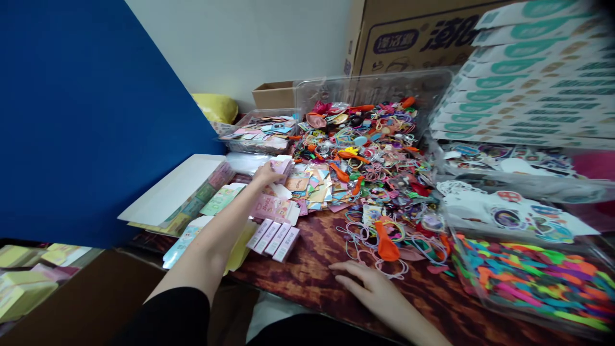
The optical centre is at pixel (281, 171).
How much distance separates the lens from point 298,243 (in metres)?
0.392

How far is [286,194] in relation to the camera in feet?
1.466

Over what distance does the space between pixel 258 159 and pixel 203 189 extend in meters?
0.298

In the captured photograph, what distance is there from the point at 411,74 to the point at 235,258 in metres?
0.856

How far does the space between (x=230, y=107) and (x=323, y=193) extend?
3.272 feet

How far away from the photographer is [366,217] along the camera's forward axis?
40.9 cm

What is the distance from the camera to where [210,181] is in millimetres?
504

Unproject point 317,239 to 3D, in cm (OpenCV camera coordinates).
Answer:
(9.2, 23.3, 39.1)

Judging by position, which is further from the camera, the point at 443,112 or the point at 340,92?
the point at 340,92

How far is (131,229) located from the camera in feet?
1.557

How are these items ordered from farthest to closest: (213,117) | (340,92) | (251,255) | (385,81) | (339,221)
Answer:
(213,117)
(340,92)
(385,81)
(339,221)
(251,255)

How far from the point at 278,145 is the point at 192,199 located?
409mm

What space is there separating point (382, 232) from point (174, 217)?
52.5 cm

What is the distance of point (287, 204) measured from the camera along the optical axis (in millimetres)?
426

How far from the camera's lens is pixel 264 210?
0.418 m

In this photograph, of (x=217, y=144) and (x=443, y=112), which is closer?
(x=443, y=112)

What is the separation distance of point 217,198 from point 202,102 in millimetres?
831

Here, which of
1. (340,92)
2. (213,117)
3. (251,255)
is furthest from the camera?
(213,117)

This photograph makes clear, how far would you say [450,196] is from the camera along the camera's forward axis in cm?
38.1

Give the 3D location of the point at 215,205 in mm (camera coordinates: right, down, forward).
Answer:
(-202, 136, 457)

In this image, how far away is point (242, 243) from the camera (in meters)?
0.360

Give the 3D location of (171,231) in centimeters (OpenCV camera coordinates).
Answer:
(-28.4, 20.4, 39.0)
